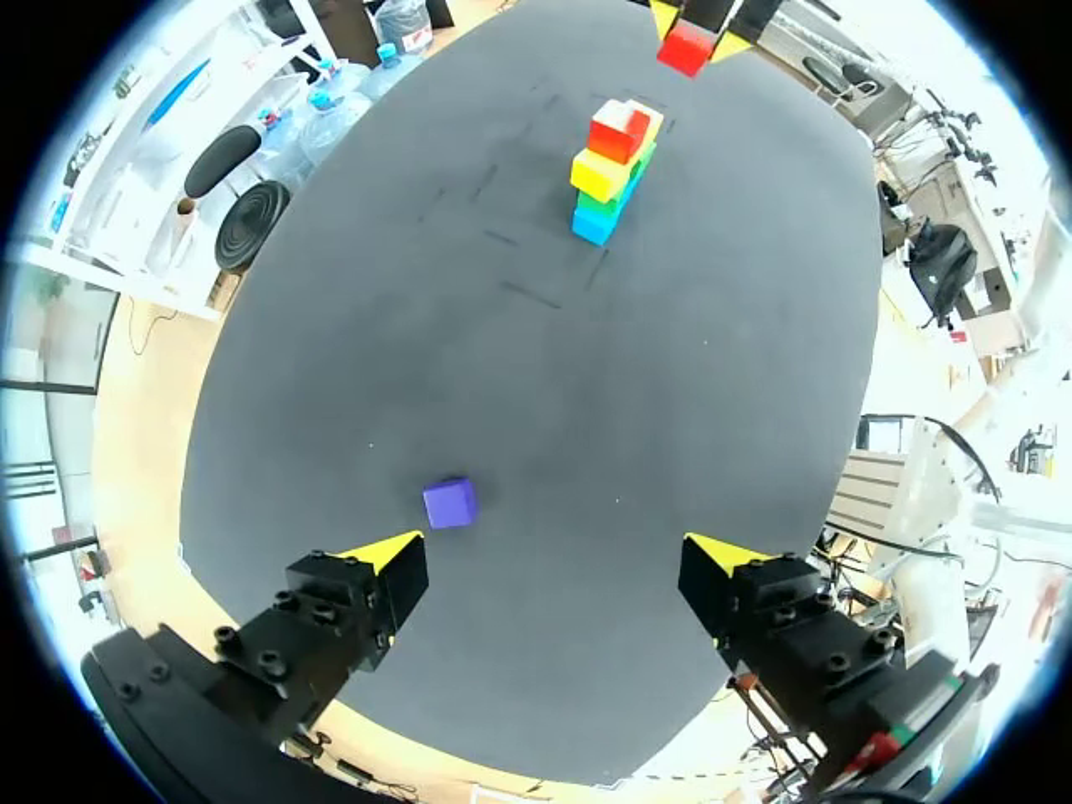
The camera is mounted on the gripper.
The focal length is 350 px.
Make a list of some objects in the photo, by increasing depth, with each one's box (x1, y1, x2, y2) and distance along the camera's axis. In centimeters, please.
1. red cube: [588, 100, 650, 164]; 16.0 cm
2. yellow cube: [570, 149, 631, 203]; 19.1 cm
3. purple cube: [424, 477, 477, 529]; 23.6 cm

